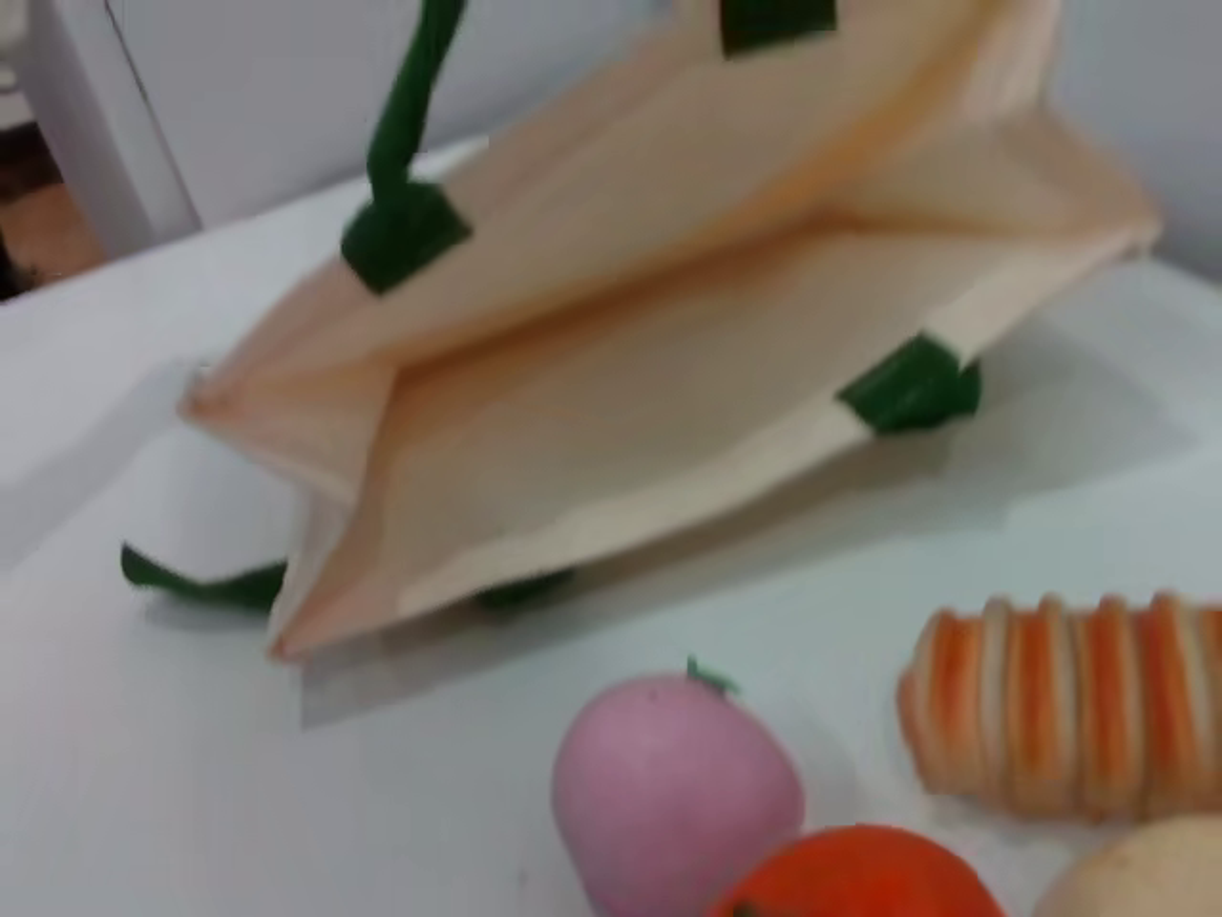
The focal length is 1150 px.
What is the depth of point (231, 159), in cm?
84.4
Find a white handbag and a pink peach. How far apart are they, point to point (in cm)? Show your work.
White handbag: at (650, 383), depth ≈ 46.8 cm
Pink peach: at (673, 791), depth ≈ 28.7 cm
Difference across the image ≈ 11.4 cm
Depth difference = 46.8 - 28.7 = 18.1 cm
Straight-line distance = √(difference across the image² + depth difference²) = √(11.4² + 18.1²) = 21.4 cm
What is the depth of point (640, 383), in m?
0.470
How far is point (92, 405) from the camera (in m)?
0.616
